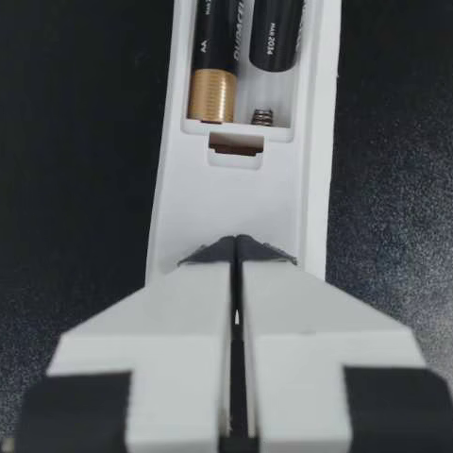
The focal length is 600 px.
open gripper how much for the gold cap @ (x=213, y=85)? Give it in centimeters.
around 1.3 cm

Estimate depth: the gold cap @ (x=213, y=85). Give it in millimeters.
around 176 mm

